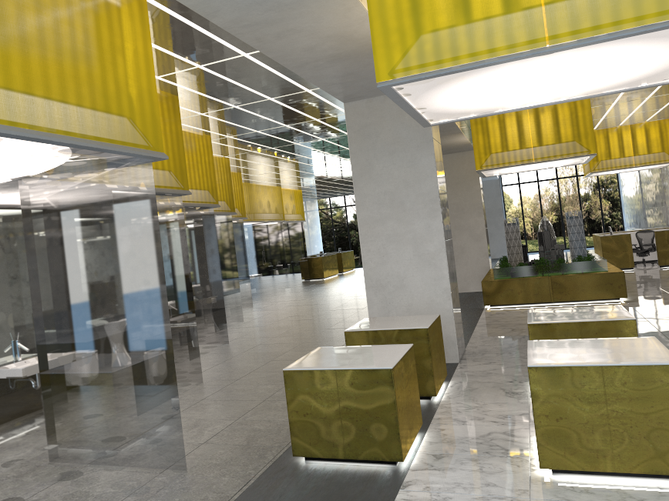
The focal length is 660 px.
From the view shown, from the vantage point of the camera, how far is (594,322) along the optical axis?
32.8 feet

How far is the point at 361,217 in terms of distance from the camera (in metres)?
13.8

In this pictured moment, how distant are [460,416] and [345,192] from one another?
4192 centimetres

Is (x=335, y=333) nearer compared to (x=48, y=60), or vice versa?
(x=48, y=60)

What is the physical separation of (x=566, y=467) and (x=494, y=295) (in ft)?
47.0

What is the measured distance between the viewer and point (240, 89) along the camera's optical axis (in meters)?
13.5

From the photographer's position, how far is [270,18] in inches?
311

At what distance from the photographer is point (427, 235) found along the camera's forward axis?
44.5 ft

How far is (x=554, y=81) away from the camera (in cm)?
820

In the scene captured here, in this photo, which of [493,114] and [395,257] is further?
[395,257]

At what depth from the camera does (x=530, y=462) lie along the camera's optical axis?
7.82 metres

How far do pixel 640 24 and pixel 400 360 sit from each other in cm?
413

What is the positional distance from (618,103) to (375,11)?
61.2 feet

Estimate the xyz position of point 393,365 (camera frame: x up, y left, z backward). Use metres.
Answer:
(-1.30, -0.62, -7.73)

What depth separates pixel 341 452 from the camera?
7845mm

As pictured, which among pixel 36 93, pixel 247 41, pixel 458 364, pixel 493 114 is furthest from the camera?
pixel 458 364

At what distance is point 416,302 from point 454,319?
2.46ft

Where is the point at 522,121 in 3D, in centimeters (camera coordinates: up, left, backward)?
(371, -523, -2062)

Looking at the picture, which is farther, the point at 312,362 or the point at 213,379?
the point at 213,379

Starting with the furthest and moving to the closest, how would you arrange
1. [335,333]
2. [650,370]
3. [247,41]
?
[335,333], [247,41], [650,370]

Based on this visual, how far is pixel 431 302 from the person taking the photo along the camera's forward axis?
44.6ft

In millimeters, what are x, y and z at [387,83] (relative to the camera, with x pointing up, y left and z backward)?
(1685, -510, -6908)

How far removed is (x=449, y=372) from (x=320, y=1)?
7.44 m
